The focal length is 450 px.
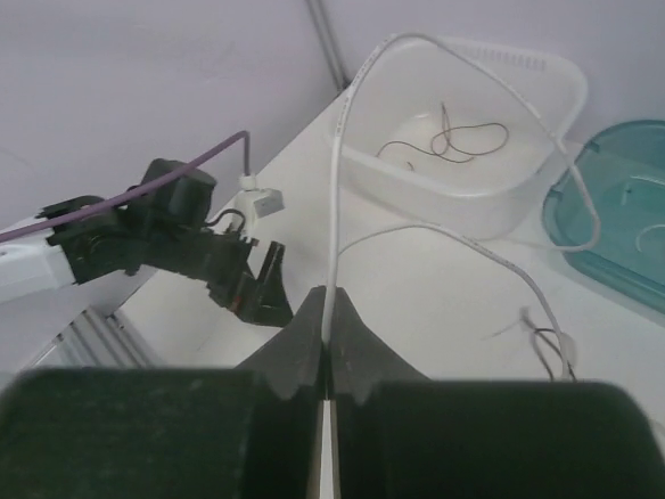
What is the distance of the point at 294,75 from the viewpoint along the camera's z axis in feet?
3.117

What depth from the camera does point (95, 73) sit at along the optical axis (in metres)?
0.682

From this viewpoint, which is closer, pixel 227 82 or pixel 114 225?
pixel 114 225

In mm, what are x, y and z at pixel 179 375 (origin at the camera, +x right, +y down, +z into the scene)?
(-12, 10, 34)

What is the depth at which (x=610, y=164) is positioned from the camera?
0.641 m

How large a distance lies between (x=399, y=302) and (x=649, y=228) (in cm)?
35.8

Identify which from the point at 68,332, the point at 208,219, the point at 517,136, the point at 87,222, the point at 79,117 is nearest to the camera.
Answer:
the point at 87,222

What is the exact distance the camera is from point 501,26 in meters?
0.662

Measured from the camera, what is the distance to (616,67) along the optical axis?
59.2 centimetres

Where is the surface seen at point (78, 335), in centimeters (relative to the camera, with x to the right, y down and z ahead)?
(-47.2, 15.9, 81.4)

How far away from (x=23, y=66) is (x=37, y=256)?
1.267 ft

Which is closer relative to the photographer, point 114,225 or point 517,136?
point 114,225

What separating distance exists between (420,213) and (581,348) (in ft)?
0.933

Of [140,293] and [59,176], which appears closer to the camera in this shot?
[59,176]

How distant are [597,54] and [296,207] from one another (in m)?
0.518

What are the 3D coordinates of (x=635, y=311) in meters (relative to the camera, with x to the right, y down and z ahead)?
(0.381, 0.078, 0.556)

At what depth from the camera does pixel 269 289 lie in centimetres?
52.2

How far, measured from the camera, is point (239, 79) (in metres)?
0.861

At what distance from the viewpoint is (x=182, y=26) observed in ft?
2.437

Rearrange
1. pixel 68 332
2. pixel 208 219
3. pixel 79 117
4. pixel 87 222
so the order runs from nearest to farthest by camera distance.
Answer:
pixel 87 222, pixel 79 117, pixel 68 332, pixel 208 219

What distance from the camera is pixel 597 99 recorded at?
0.645 metres

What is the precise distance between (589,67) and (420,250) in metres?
0.347

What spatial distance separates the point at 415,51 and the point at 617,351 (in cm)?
55.5
